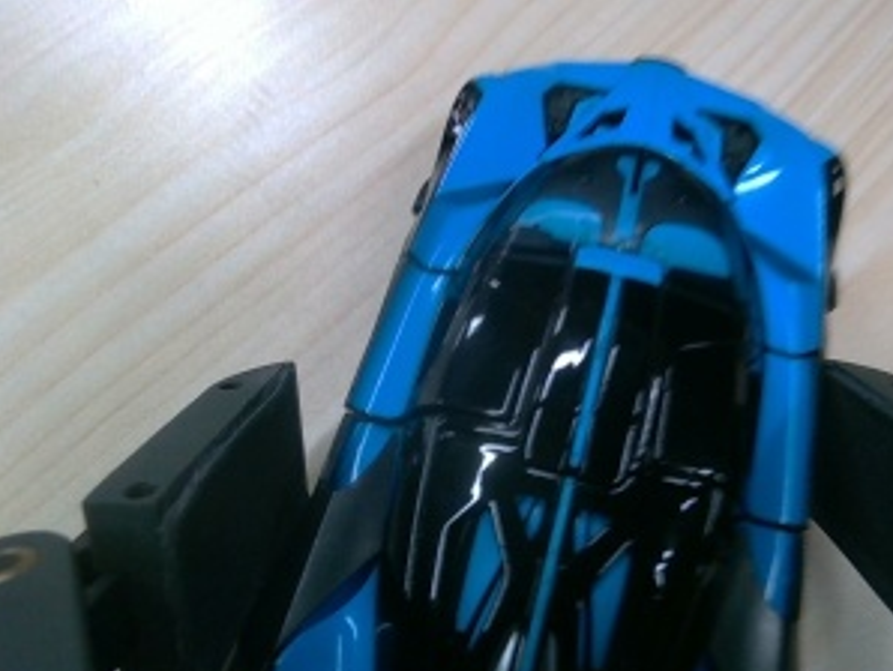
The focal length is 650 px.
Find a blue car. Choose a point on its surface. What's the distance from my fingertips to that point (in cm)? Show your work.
Where the fingertips would meet: pixel (548, 394), depth ≈ 11.2 cm
Blue car: pixel (555, 555), depth ≈ 7.0 cm
Ahead = object depth - fingertip depth = 7.0 - 11.2 = -4.2 cm
Right of the fingertips ≈ -0.3 cm
Down from the fingertips ≈ 1.5 cm
Straight-line distance = √(ahead² + right² + down²) = √((-4.2)² + (-0.3)² + 1.5²) = 4.5 cm
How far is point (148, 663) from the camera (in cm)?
6.4
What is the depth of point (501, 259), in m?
0.08
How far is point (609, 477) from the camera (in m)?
0.07
